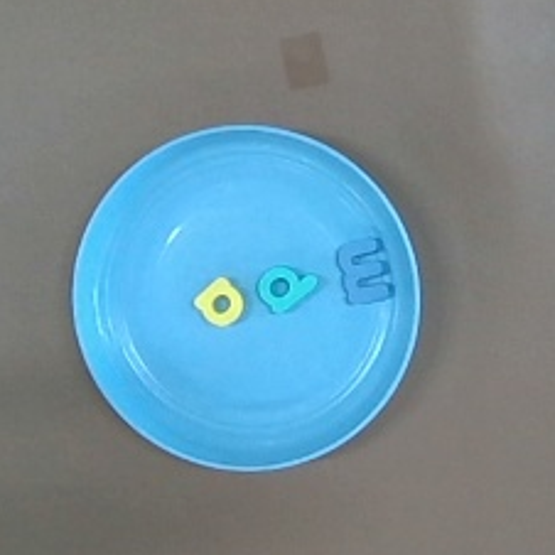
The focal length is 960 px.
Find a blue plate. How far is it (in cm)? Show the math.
Pixel: (246, 273)
Opposite edges: (74, 298), (418, 298)
Apparent span = 418 - 74 = 344 px
Actual span ≈ 19.7 cm
Depth = focal length * actual span / apparent span = 960 * 19.7 / 344 = 55.0 cm
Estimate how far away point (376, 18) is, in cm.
54.8
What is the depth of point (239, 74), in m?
0.553
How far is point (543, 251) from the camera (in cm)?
55.8
